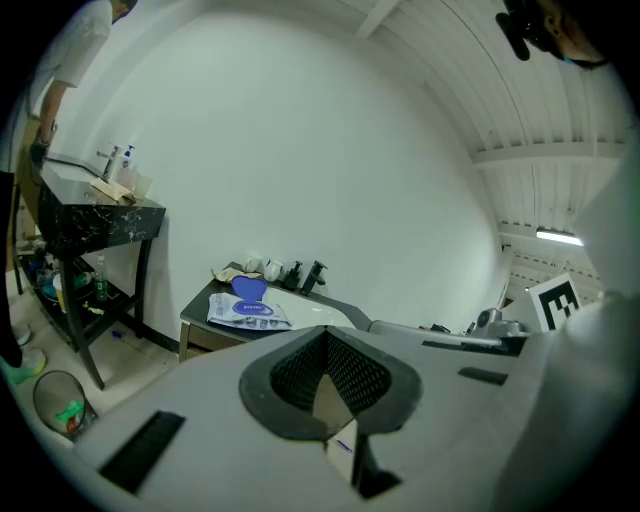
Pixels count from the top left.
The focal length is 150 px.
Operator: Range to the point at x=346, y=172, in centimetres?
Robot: Around 76.3 cm.
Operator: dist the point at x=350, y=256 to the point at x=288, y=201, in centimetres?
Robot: Roughly 45.8 cm in a straight line.
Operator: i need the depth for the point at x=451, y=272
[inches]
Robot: 49.5 in, roughly.
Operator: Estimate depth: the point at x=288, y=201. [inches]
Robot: 27.9 in from the camera.
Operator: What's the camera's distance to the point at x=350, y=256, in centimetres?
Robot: Close to 87.1 cm.
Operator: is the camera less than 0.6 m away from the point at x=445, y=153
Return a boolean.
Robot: false
